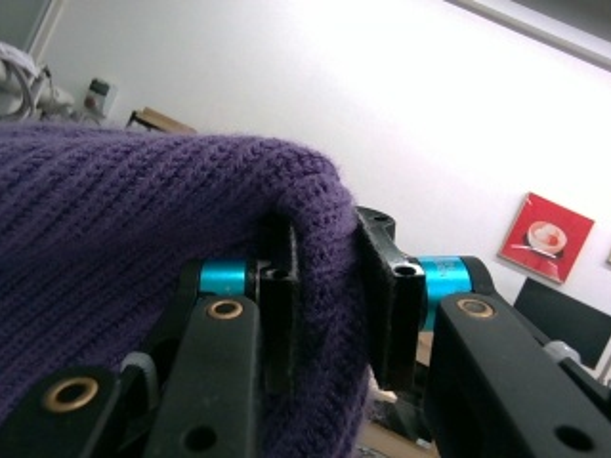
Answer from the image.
The pale wall at (354, 94) and point (524, 233) are 1.62 m apart.
As the crow flies, point (417, 20) to point (386, 140) is 0.93 m.
Point (386, 140) sits 3.15 m from the camera.
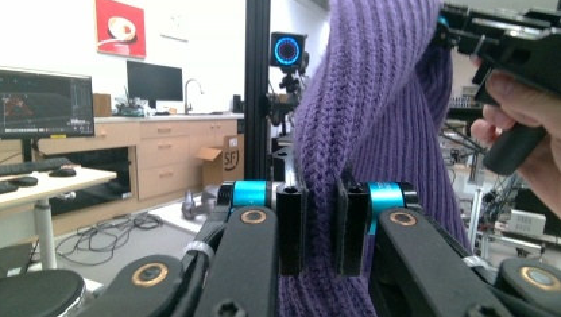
Point (209, 135) and point (31, 34) are 1.72 m apart.
As the crow flies, point (35, 123) to point (228, 88) is 2.86 m.
Point (180, 140) sits 2.99 m from the camera.
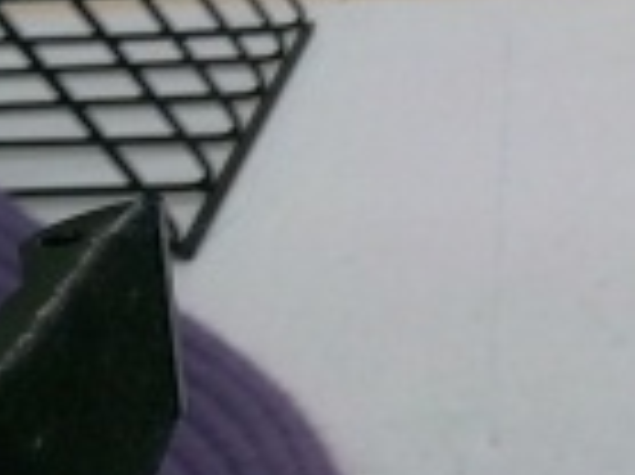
Point (248, 148) and point (577, 440) are 0.16 m apart.
As the crow flies, point (513, 262) to point (194, 344) is 0.08 m.
Point (194, 344) sits 0.20 m from the camera.
